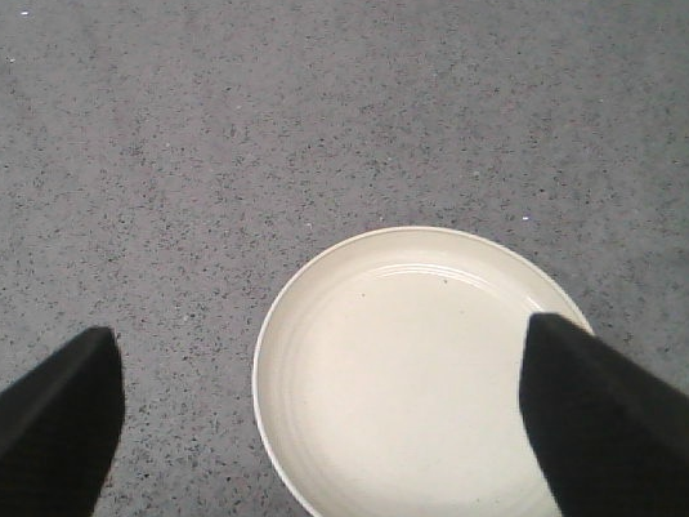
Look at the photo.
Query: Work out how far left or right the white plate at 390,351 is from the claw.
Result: right 4.6cm
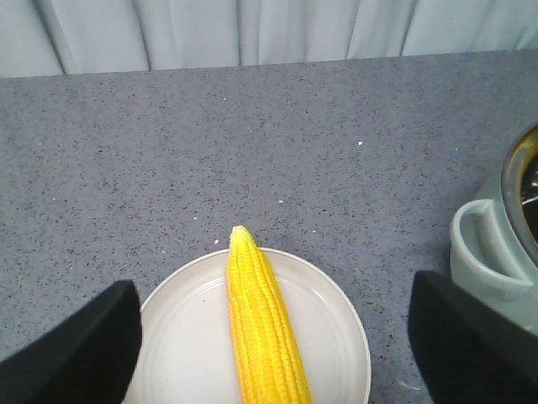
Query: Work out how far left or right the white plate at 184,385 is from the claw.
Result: left 6.9cm
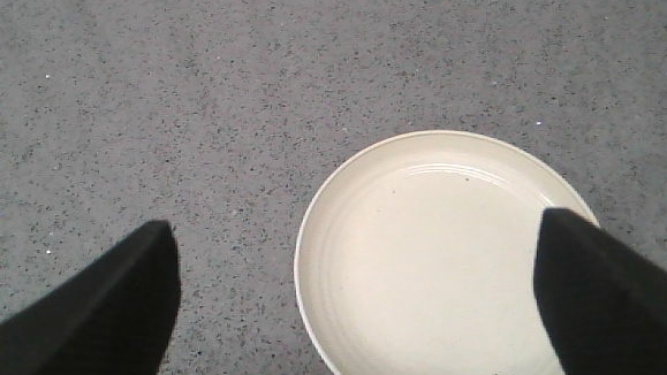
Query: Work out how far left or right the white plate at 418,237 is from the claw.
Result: right 4.6cm
